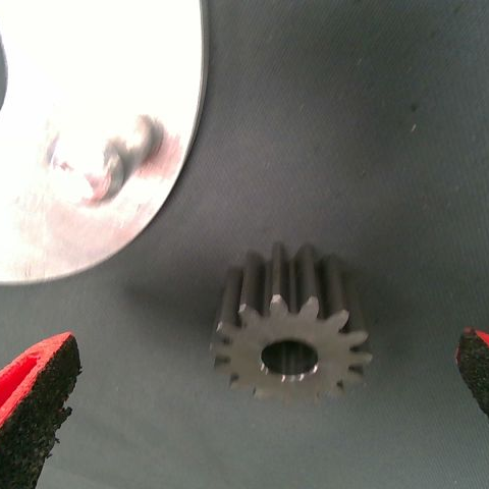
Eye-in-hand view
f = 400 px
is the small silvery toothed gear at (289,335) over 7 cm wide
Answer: no
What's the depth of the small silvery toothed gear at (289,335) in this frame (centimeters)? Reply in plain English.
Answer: The depth of the small silvery toothed gear at (289,335) is 9.9 cm.
